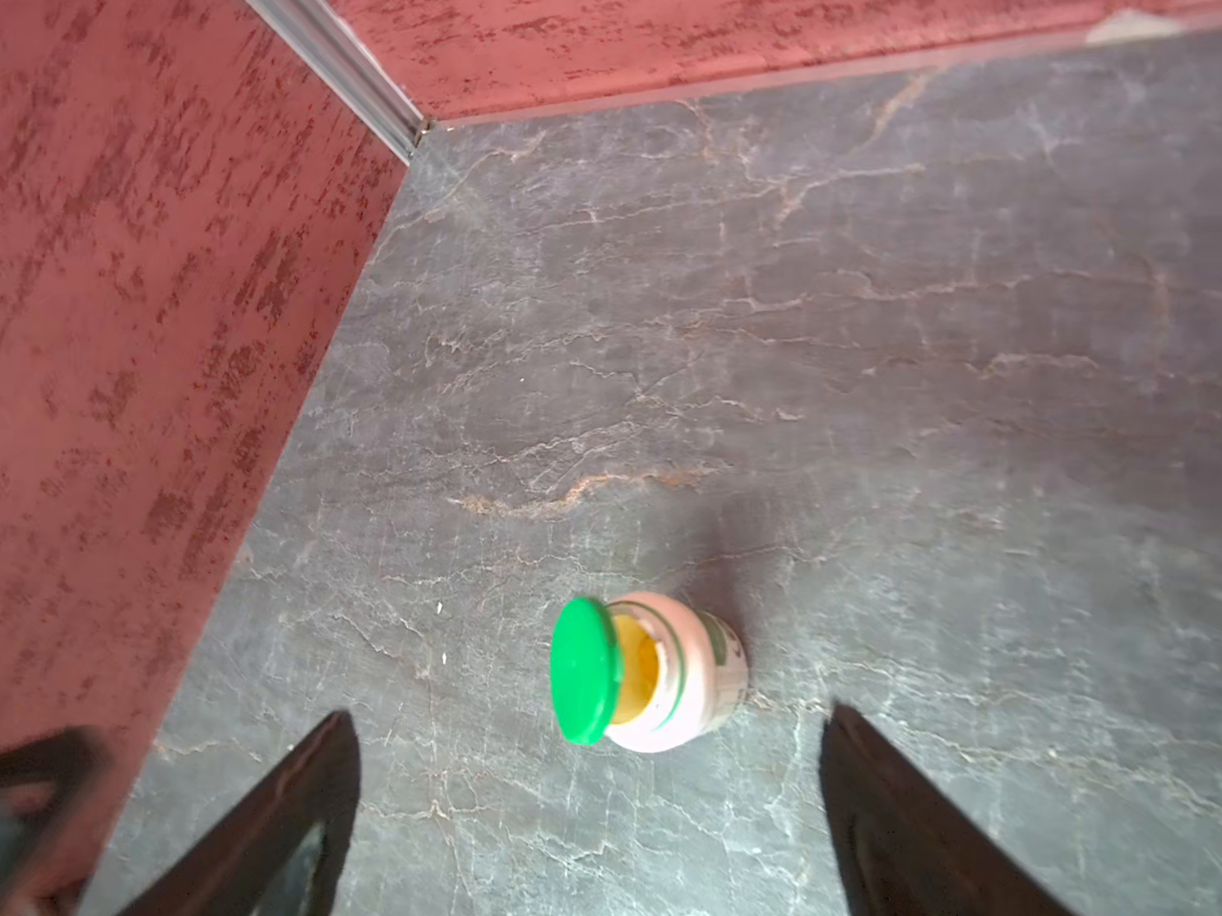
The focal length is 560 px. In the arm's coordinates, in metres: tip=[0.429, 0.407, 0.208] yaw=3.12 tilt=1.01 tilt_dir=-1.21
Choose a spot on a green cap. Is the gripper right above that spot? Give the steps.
Green cap: pixel (584, 657)
Where the gripper would land: (797, 719)
Gap right in the picture ≈ -0.036 m
Gap up in the picture ≈ 0.018 m
Picture right, in the arm's axes = (cos(yaw), sin(yaw)) = (cos(3.12), sin(3.12)) = (-1.000, 0.022)
Picture up, in the arm's axes = (-sin(yaw), cos(yaw)) = (-0.022, -1.000)
Move = gap right × picture right + gap up × picture up = -0.036 × (-1.000, 0.022) + 0.018 × (-0.022, -1.000) = (0.036, -0.019) m
New position = tip + move = (0.429, 0.407) + (0.036, -0.019) = (0.465, 0.388) m
Length of the move = √(0.036² + (-0.019)²) = 0.041 m
Lined up (within 0.02 m)? 0.041 ≥ 0.02, so no
